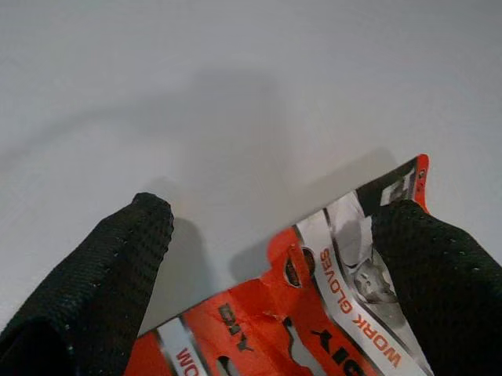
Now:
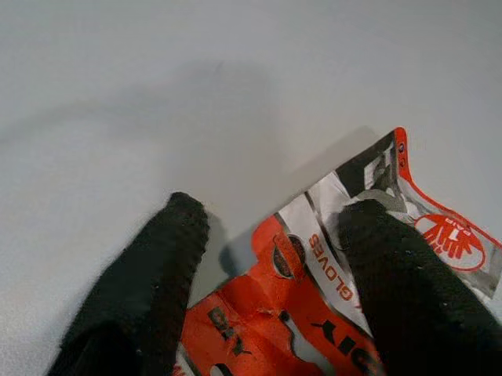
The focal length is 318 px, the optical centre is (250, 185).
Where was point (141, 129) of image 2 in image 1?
[209, 143]
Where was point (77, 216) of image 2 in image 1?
hidden
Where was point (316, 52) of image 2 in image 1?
[363, 74]
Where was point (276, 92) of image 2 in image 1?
[328, 111]
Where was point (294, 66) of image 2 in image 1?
[343, 87]
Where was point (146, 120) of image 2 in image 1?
[213, 134]
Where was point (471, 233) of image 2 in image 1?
out of view
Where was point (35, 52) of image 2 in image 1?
[113, 67]
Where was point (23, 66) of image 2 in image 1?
[104, 80]
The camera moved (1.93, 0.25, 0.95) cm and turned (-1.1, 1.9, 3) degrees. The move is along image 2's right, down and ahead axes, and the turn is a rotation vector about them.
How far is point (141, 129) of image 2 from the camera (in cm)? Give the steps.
Same point in image 1: (209, 143)
Lens distortion: small
Corrected for the turn = (209, 143) rotated by (1.1, -1.9, -3) degrees = (196, 139)
Shift in x = 196 - 141 = 55 px
Pixels from centre = 196 - 250 = -54 px
Depth = (focal length × move right - pixels from centre × move ahead) / shift = (318 × 1.93 - (-54) × 0.95) / 55 = (613.74 - (-51.3)) / 55 = 665.04 / 55 = 12.1 cm
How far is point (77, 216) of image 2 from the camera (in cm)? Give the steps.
Same point in image 1: hidden, so can't triangulate
Depth ≈ 9.9 cm
